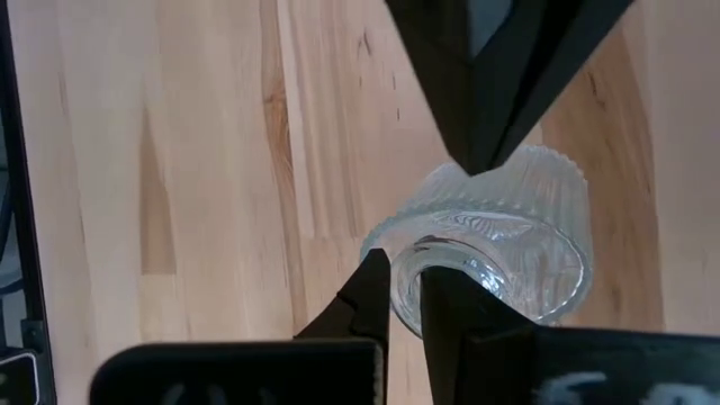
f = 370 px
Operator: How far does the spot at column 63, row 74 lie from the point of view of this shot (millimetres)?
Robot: about 263 mm
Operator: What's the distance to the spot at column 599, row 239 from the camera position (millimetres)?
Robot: about 167 mm
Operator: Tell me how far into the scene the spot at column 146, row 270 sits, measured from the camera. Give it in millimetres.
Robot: about 250 mm
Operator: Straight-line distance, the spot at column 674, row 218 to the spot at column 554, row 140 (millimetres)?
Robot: about 61 mm
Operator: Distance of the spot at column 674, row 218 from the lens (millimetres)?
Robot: about 158 mm
